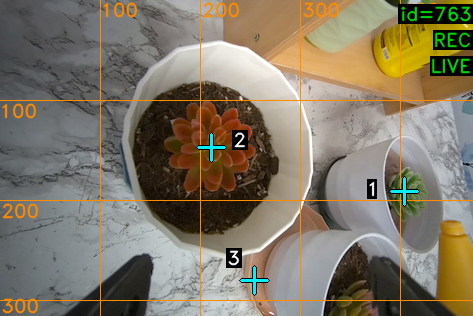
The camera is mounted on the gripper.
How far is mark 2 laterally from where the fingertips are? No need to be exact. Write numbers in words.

left by four centimetres

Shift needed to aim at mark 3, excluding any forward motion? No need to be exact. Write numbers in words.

left by one centimetre, down by eighteen centimetres

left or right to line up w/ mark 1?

right

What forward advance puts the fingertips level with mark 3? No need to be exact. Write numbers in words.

eleven centimetres

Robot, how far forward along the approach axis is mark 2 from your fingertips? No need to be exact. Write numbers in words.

eight centimetres

